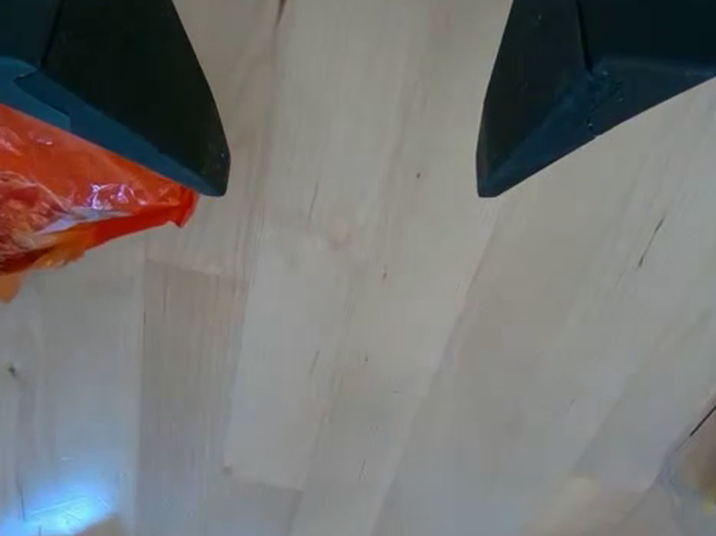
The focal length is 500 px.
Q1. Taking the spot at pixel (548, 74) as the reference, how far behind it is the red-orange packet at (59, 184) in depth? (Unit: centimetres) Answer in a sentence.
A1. With the spot at pixel (548, 74) set to zero depth, the red-orange packet at (59, 184) sits at 10.1 cm.

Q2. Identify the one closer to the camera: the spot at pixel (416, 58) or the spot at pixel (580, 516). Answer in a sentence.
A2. When the spot at pixel (416, 58) and the spot at pixel (580, 516) are compared by distance to the camera, the closer is the spot at pixel (416, 58).

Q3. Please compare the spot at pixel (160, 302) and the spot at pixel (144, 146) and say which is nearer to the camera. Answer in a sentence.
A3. Of the spot at pixel (144, 146) and the spot at pixel (160, 302), the one nearer the lens is the spot at pixel (144, 146).

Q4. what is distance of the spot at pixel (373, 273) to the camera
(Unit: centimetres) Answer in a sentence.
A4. The camera sees the spot at pixel (373, 273) at a depth of 22.3 cm.

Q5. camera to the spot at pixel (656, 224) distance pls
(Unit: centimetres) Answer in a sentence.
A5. In this image, the depth of the spot at pixel (656, 224) is roughly 19.7 cm.

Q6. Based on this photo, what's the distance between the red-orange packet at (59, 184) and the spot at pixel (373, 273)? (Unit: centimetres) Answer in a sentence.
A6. Measured point to point, the red-orange packet at (59, 184) and the spot at pixel (373, 273) are 12.1 cm apart.

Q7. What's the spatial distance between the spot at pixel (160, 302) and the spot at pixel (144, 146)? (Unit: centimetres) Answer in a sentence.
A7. distance from the spot at pixel (160, 302) to the spot at pixel (144, 146) is roughly 17.6 cm

